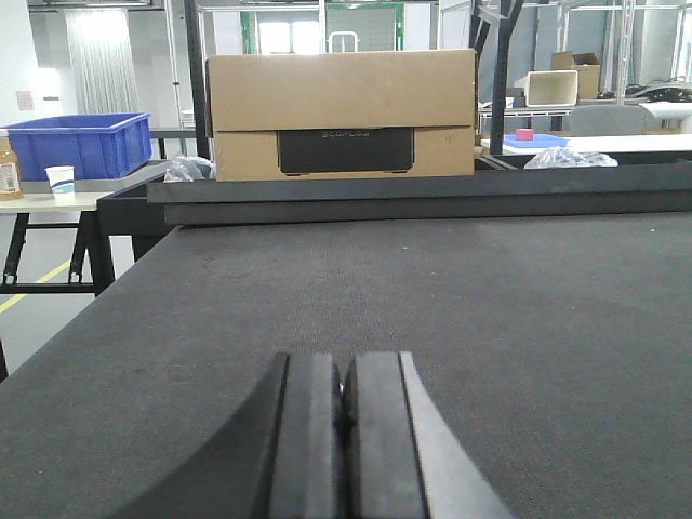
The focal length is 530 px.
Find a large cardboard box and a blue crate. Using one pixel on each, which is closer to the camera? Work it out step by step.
Large cardboard box: at (347, 114), depth ≈ 99.9 cm
Blue crate: at (109, 145), depth ≈ 162.7 cm
Compare the depths: 99.9 < 162.7
Closer to the camera: large cardboard box
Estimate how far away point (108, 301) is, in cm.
63.4
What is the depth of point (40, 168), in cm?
164.6
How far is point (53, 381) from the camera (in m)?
0.464
